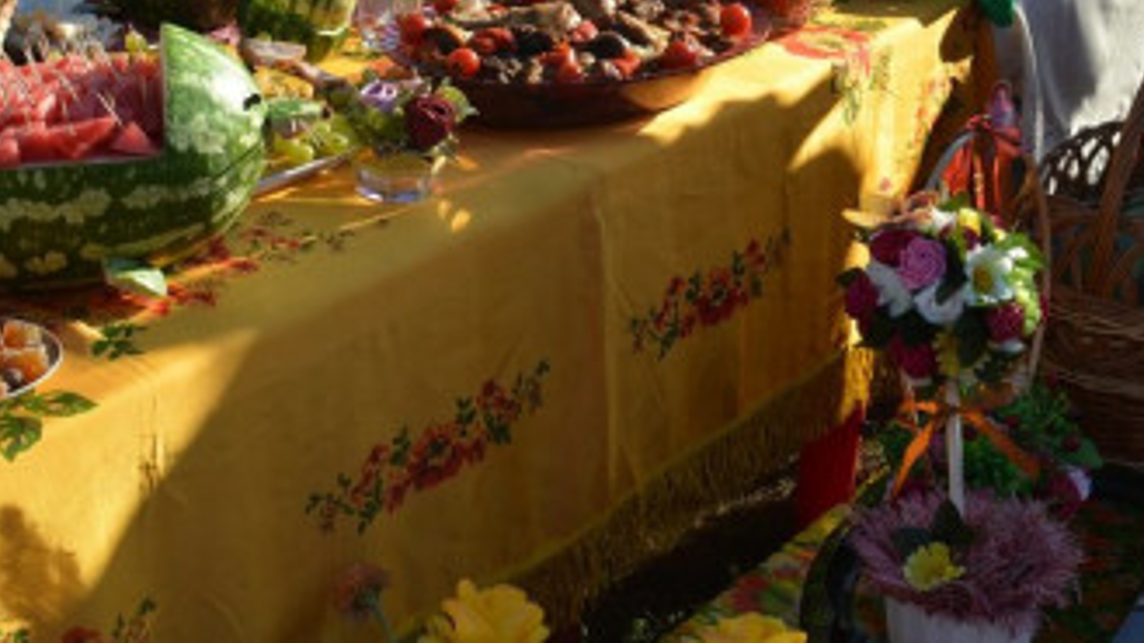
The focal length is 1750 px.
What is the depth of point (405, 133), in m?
1.853
